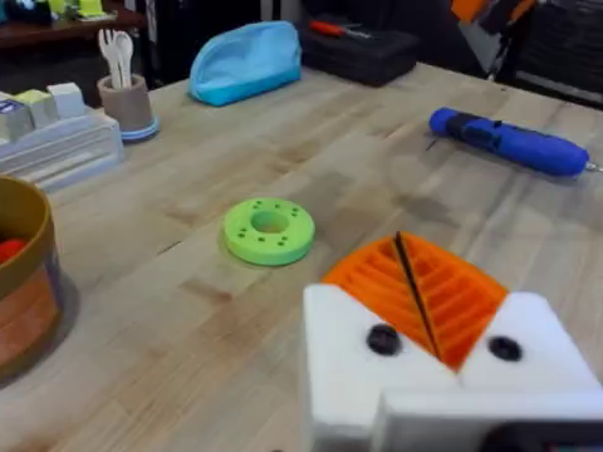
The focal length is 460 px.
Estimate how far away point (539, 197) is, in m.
0.55
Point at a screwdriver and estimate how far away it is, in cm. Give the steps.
Pixel: (538, 150)
Endpoints: (432, 115), (601, 171)
Apparent span = √((601 - 432)² + (171 - 115)²) = 178 px
Physical span ≈ 23.5 cm
Distance = focal length · physical span / apparent span = 460 · 23.5 / 178 = 60.7 cm
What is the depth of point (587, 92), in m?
1.50
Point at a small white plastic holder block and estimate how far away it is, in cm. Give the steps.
Pixel: (65, 92)
Endpoints: (63, 84), (71, 116)
Apparent span = √((71 - 63)² + (116 - 84)²) = 33 px
Physical span ≈ 3.5 cm
Distance = focal length · physical span / apparent span = 460 · 3.5 / 33 = 48.8 cm
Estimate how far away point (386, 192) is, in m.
0.54
